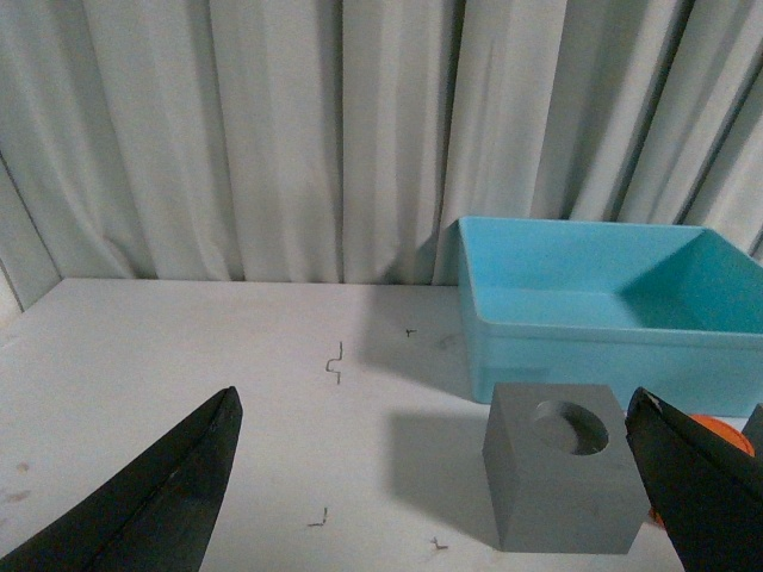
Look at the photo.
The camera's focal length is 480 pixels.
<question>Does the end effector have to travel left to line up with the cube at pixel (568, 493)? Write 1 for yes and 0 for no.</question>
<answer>0</answer>
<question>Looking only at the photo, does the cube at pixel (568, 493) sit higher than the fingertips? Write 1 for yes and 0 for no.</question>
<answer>0</answer>
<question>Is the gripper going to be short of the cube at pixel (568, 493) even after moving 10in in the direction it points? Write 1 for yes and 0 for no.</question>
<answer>0</answer>
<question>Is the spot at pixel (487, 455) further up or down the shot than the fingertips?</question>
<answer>down</answer>
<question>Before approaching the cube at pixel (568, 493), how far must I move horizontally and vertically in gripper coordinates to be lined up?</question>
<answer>4.4in to the right, 7.6in down</answer>
